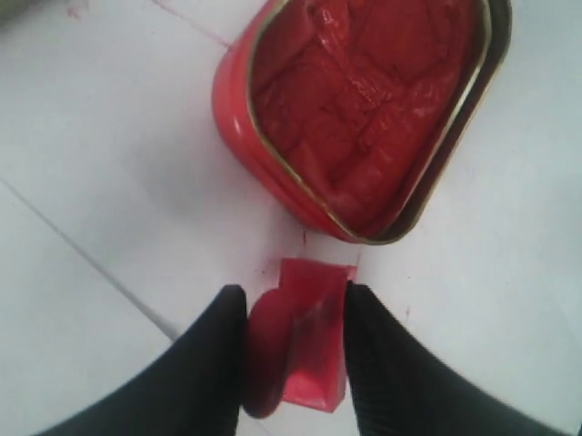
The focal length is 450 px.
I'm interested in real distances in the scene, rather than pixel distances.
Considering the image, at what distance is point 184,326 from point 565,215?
0.24 m

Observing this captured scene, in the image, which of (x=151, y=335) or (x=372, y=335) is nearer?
(x=372, y=335)

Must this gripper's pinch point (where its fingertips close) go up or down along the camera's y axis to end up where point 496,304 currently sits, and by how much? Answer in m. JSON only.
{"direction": "down", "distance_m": 0.021}

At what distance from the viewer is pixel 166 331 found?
0.12 metres

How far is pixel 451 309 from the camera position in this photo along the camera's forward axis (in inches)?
7.92

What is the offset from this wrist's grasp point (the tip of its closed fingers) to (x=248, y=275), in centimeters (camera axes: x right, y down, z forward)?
(-1.5, -0.7, 2.1)

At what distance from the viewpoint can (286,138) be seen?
0.14 metres

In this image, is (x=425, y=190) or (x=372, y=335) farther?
(x=425, y=190)

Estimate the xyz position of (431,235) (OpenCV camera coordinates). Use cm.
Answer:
(6.1, 1.7, 19.4)

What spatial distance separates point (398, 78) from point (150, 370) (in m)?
0.13

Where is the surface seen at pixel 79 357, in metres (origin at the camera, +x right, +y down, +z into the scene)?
(-0.052, 0.040, 0.112)

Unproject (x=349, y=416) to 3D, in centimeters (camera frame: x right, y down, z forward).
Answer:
(2.2, 8.0, 16.4)

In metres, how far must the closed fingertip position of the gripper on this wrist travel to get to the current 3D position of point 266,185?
0.04

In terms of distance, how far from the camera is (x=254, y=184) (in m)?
0.14

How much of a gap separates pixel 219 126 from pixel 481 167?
141 millimetres

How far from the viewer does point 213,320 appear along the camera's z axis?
0.311 feet

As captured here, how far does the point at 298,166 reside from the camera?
139 mm

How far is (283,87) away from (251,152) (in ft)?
0.09

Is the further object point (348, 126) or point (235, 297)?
point (348, 126)

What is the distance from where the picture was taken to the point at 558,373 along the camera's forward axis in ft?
0.85

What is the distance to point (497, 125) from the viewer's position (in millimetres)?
225

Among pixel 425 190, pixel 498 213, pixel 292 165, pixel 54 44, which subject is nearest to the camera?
pixel 54 44

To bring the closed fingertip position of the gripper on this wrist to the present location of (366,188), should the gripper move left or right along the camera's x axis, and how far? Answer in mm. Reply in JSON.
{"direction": "right", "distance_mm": 25}

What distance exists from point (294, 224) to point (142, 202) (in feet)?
0.17

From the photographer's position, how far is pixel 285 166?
0.12 meters

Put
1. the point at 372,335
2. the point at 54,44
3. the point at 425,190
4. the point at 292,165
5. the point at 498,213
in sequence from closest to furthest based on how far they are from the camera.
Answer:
the point at 372,335, the point at 54,44, the point at 292,165, the point at 425,190, the point at 498,213
